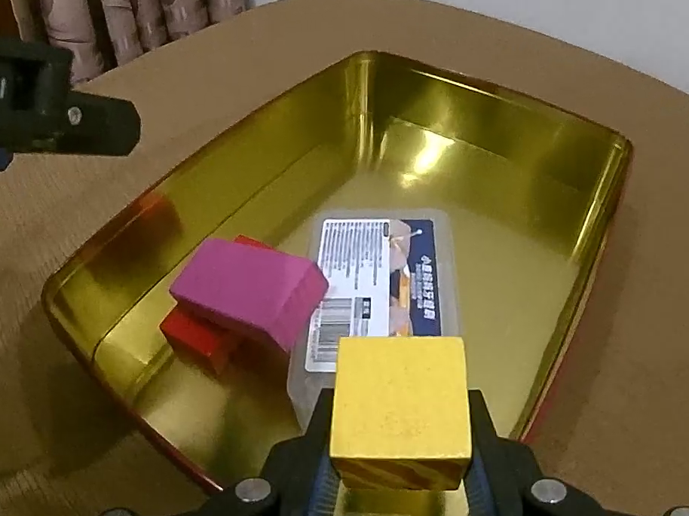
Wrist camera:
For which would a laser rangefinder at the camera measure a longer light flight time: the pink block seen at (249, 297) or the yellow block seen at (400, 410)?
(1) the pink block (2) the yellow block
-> 1
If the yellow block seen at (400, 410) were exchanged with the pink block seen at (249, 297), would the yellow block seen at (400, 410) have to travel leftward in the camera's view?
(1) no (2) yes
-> 2
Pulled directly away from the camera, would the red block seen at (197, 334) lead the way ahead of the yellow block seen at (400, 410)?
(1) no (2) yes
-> 2
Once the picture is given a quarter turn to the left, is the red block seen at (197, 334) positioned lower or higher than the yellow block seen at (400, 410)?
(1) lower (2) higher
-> 1
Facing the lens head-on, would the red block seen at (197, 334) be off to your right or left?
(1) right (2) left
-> 1
